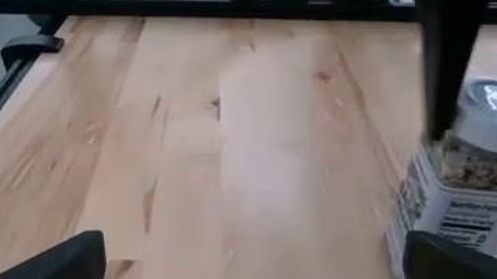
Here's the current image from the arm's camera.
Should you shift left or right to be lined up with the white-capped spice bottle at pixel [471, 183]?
right
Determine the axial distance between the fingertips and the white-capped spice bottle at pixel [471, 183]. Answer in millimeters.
about 78 mm
